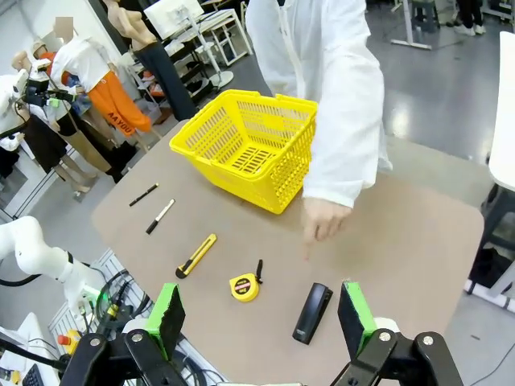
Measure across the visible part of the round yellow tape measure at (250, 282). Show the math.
Real span: about 5.0 cm
Endpoints: (245, 274), (258, 293)
Span in pixels = sqrt((258 - 245)^2 + (293 - 274)^2) = 23 px
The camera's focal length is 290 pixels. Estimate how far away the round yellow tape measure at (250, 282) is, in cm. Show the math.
Distance from the camera = focal length * real span / span in pixels = 290 * 5.0 / 23 = 63.0 cm
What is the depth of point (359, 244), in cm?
60.6
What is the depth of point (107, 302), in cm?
90.7
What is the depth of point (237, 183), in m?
0.680
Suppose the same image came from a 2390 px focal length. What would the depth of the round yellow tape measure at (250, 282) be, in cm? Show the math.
Distance from the camera = focal length * real span / span in pixels = 2390 * 5.0 / 23 = 519.6 cm
